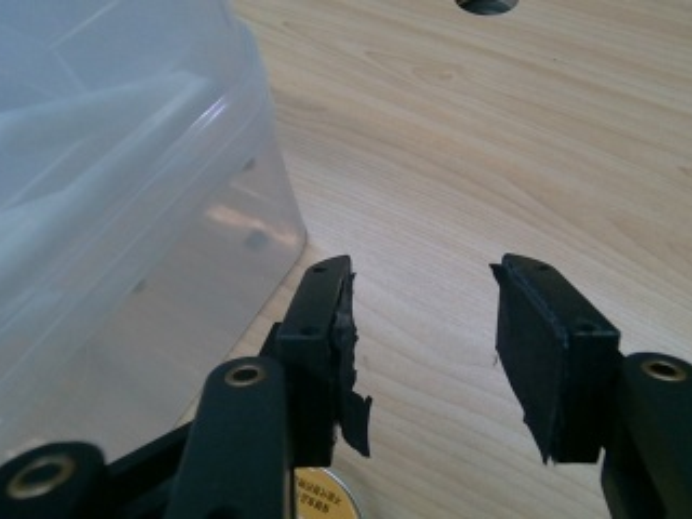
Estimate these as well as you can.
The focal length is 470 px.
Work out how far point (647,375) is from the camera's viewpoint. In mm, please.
63 mm

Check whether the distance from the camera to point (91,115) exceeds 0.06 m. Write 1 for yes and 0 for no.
1

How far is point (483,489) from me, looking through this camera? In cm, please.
19.0 cm

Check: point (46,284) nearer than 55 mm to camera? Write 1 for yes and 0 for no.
0

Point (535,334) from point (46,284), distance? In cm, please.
12.4 cm

